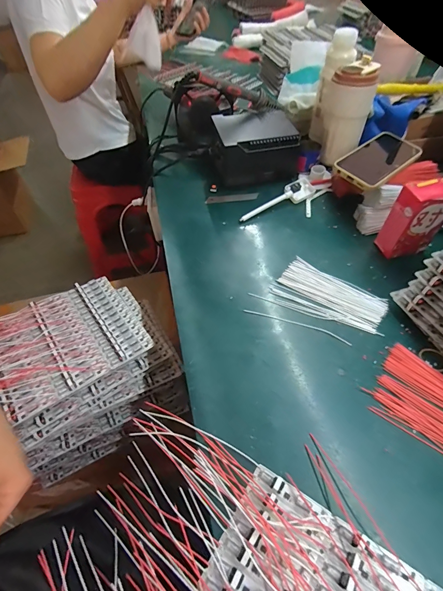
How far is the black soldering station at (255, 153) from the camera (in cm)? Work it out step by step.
Edges: (210, 149), (300, 149)
Physical span ≈ 16.3 cm
Apparent span = 300 - 210 = 90 px
Focal length ≈ 310 px
Depth = focal length * physical span / apparent span = 310 * 16.3 / 90 = 56.1 cm
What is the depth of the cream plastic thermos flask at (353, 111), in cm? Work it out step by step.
Edges: (361, 57), (331, 167)
Physical span ≈ 19.7 cm
Apparent span = sqrt((361 - 331)^2 + (167 - 57)^2) = 114 px
Depth = focal length * physical span / apparent span = 310 * 19.7 / 114 = 53.6 cm
